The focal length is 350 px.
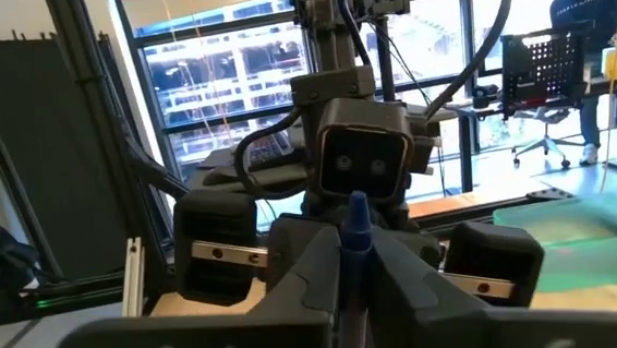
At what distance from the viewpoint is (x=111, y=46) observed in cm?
296.8

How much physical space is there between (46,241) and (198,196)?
2.857 m

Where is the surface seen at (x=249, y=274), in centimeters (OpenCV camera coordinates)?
(-3.1, 5.2, 18.4)

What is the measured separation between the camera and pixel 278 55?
3.239 metres

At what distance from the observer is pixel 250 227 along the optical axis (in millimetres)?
180

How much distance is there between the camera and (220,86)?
332.5 cm

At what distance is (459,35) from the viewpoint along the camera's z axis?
335.7cm

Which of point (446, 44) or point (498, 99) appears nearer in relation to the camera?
point (498, 99)

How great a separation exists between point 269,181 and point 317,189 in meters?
0.751

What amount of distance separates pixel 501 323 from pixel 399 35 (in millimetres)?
3665

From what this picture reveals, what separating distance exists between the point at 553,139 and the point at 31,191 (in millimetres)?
4283

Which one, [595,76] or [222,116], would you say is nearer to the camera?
[595,76]

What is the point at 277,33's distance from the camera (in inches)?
125.43

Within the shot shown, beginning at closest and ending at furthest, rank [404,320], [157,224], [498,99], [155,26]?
[404,320] < [157,224] < [498,99] < [155,26]

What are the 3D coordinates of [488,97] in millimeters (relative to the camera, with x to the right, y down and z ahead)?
(1124, -475, 2159)

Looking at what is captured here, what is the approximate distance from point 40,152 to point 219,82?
1503 mm

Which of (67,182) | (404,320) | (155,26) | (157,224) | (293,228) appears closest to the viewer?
(404,320)

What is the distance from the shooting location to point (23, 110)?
93.58 inches

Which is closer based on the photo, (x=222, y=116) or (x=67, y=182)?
(x=67, y=182)

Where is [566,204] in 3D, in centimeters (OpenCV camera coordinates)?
(40.1, 4.7, 53.0)

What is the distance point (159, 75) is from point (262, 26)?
3.428ft

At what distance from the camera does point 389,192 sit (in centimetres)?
17.6

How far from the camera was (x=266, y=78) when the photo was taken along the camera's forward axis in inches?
129.73
